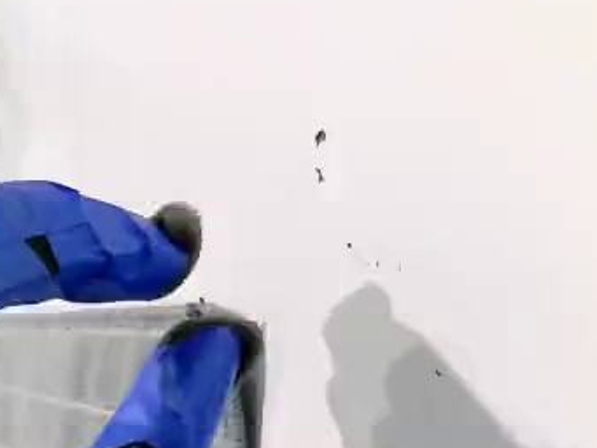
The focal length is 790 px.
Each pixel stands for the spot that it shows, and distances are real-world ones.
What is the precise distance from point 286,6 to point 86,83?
16.4cm

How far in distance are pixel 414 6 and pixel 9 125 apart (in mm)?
355

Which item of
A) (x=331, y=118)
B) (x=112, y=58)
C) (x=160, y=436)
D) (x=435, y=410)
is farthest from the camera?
(x=112, y=58)

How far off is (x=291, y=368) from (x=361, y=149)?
0.170ft

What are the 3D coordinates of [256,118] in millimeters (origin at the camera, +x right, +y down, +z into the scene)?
(-11, -28, 210)

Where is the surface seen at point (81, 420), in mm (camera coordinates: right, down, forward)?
(-77, 70, 277)

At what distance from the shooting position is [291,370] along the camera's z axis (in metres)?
0.178

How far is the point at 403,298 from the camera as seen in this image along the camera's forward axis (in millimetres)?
150

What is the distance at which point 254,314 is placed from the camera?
0.195 m

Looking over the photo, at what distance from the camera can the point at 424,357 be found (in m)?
0.143

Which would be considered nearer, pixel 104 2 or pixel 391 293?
pixel 391 293

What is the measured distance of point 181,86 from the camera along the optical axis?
0.256 meters

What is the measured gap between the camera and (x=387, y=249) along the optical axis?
15.7 cm

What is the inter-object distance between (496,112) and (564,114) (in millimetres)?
14

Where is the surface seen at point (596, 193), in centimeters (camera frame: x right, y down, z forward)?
(4.4, -0.5, 11.9)

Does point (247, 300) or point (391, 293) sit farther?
point (247, 300)

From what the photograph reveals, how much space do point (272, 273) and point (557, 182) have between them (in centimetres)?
8.4

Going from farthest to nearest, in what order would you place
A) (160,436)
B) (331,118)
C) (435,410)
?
(331,118) > (435,410) > (160,436)

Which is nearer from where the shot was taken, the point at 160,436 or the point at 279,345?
the point at 160,436

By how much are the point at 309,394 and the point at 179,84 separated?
12.7 cm

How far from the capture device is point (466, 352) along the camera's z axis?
13.5 cm

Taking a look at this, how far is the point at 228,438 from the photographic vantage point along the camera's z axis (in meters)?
0.186

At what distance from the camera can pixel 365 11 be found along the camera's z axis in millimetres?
176
